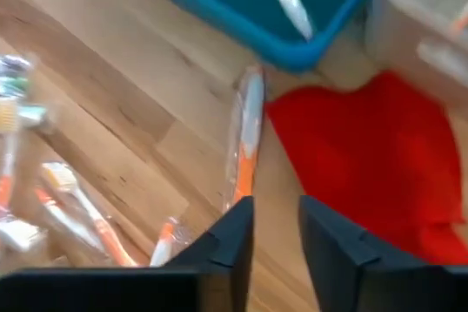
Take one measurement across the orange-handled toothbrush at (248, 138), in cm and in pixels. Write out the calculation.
True size: about 2.5 cm
Endpoints: (228, 136), (260, 140)
Apparent size = sqrt((260 - 228)^2 + (140 - 136)^2) = 32 px
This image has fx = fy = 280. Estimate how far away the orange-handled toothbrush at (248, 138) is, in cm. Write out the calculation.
Depth = focal length * true size / apparent size = 280 * 2.5 / 32 = 21.9 cm
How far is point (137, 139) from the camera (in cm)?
22.2
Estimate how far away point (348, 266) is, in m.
0.066
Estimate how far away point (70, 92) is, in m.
0.236
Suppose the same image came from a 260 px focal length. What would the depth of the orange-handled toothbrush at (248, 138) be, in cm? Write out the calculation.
Depth = focal length * true size / apparent size = 260 * 2.5 / 32 = 20.3 cm
